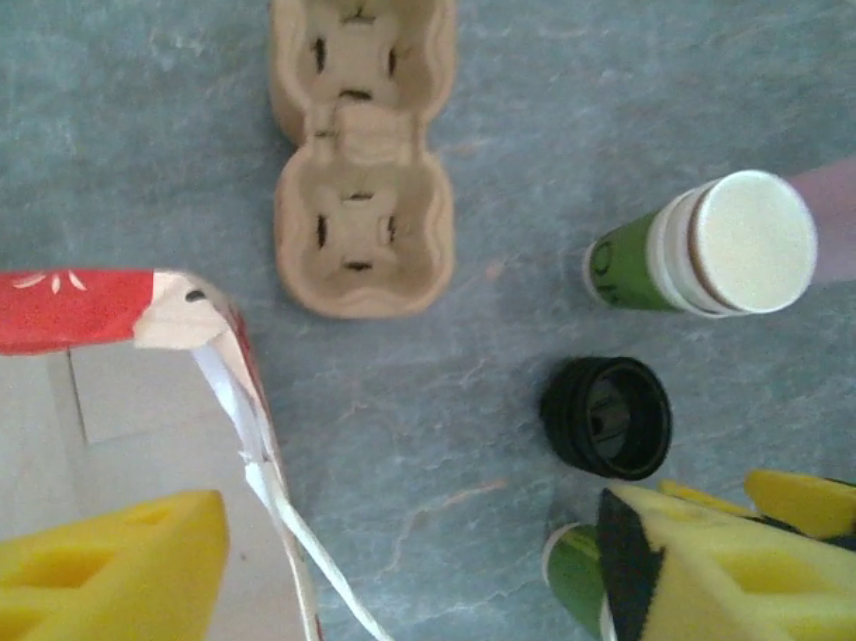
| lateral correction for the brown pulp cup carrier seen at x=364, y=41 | left |
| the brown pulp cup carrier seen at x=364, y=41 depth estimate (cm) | 35 |
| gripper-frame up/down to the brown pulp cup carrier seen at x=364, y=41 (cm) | 7 up |
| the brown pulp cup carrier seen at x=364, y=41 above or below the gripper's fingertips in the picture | above |
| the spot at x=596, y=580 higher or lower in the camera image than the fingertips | lower |
